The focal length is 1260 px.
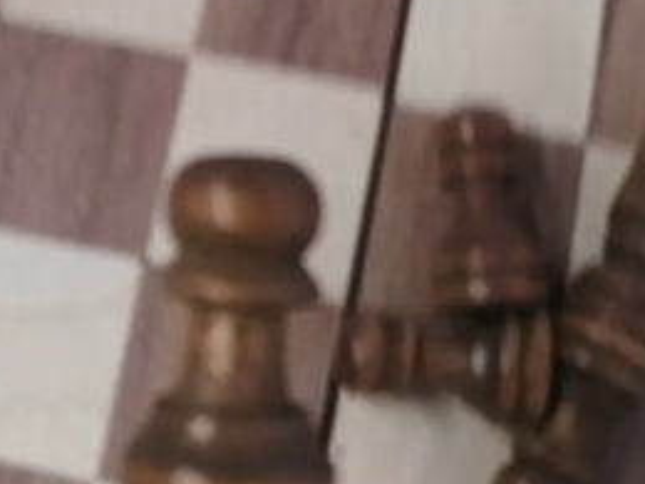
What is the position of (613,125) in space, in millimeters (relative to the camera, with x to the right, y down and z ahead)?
(42, -17, 183)

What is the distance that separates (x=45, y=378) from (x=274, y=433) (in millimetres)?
94

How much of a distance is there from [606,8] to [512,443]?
0.066 m

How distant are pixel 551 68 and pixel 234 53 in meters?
0.046

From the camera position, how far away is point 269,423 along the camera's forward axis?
84mm

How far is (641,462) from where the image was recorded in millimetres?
176

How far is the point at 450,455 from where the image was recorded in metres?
0.174

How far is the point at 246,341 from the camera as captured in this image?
0.083m

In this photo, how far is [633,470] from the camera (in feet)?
0.578

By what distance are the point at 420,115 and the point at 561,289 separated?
32 mm

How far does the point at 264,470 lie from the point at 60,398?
0.310ft

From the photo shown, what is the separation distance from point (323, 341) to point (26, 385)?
1.62 inches

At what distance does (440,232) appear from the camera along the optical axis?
17.8 centimetres

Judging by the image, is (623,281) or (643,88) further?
(643,88)

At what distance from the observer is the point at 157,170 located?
0.176m

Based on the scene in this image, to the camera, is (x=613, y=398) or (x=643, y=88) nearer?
(x=613, y=398)

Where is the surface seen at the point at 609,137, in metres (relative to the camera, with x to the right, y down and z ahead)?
(0.042, -0.015, 0.183)

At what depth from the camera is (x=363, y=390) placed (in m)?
0.166

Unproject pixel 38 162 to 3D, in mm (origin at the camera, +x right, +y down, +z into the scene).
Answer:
(-40, -11, 175)

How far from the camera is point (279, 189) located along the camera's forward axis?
0.081 meters
